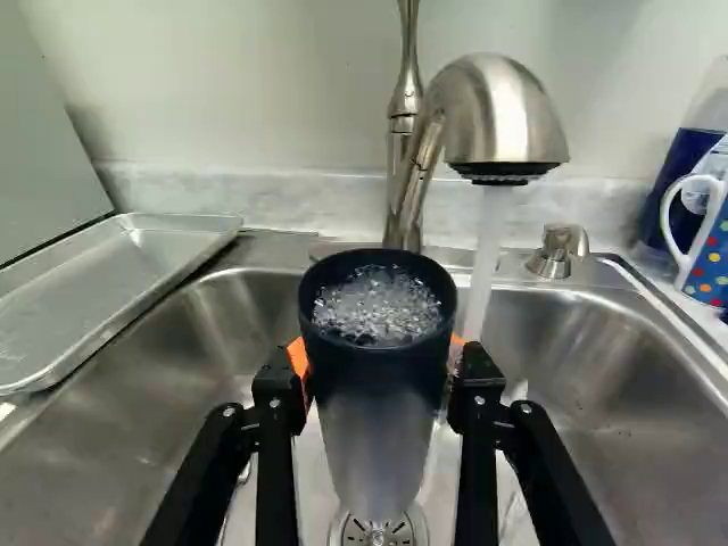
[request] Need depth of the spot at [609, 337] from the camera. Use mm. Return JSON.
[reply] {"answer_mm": 303}
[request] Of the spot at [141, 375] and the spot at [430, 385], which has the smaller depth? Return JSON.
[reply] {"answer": "spot at [430, 385]"}
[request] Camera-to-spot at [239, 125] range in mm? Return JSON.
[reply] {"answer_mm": 410}
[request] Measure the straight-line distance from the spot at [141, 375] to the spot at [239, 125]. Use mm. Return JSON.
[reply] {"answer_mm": 361}
